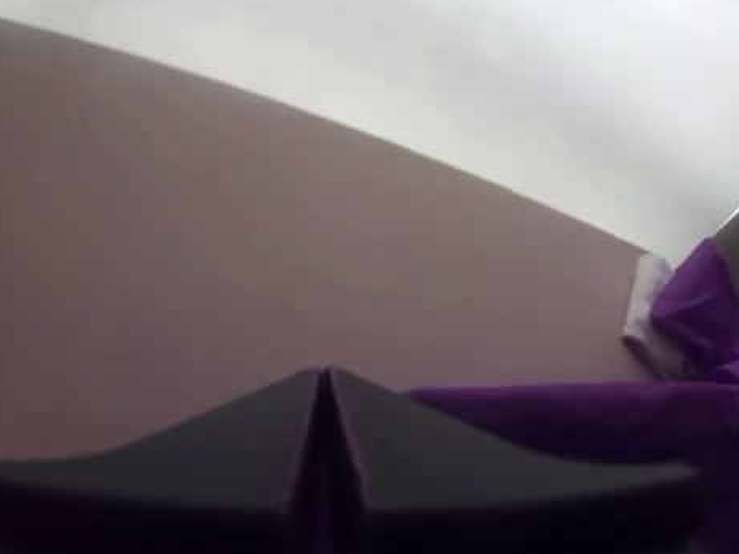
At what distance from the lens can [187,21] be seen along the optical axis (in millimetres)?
554

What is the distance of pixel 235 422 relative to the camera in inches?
2.79

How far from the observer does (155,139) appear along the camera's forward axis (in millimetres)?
404

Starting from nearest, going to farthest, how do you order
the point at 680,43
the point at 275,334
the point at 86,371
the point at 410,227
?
the point at 86,371, the point at 275,334, the point at 410,227, the point at 680,43

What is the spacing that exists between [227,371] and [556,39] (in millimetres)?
613

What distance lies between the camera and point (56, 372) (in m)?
0.260

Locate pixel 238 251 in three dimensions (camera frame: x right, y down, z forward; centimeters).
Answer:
(-9.3, -1.8, 38.6)

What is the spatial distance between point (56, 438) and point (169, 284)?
0.128 m

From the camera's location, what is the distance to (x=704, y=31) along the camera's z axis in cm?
68.1

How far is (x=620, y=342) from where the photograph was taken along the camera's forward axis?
2.052 feet

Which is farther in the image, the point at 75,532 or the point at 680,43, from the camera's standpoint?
the point at 680,43

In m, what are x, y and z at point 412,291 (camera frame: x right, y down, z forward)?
(0.036, 0.012, 0.465)

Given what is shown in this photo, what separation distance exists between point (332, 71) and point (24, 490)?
2.197ft

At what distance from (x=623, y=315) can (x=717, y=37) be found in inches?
19.03

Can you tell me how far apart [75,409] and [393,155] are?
429 mm

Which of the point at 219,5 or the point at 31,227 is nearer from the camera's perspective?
the point at 31,227

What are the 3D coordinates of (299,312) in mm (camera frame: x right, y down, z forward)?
(-49, 25, 384)

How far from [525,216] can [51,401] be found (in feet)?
1.901

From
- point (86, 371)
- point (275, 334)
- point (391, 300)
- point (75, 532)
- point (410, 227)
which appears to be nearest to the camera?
point (75, 532)

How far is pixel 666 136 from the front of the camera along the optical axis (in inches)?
33.51

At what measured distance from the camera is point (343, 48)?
626 mm

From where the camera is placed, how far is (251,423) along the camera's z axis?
71 mm

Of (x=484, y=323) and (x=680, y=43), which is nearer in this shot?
(x=484, y=323)
